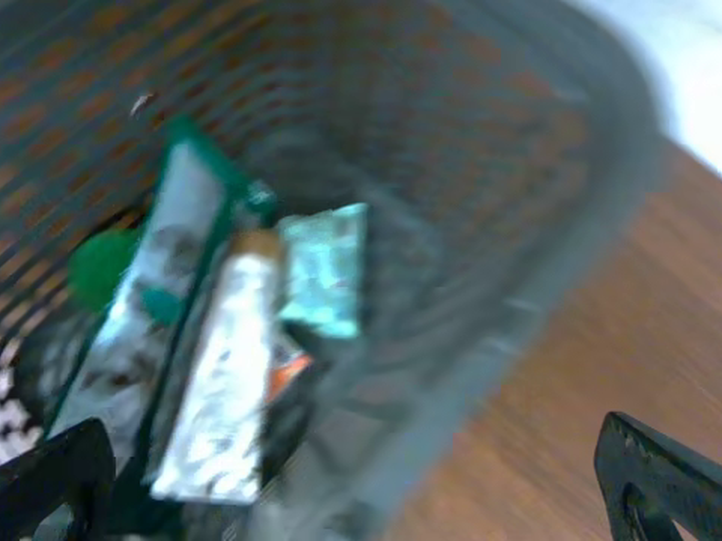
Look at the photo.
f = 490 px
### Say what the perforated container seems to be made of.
It seems to be made of dark plastic.

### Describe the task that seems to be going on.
The gripper seems to be picking items from, or placing them into, a container.

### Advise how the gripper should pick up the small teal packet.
Pinch it gently by an edge, since it looks light and flexible, and avoid snagging the items beside it.

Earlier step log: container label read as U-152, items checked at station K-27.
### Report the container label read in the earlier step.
U-152

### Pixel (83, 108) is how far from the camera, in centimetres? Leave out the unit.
29.1

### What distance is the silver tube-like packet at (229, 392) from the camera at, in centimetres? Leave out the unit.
36.9

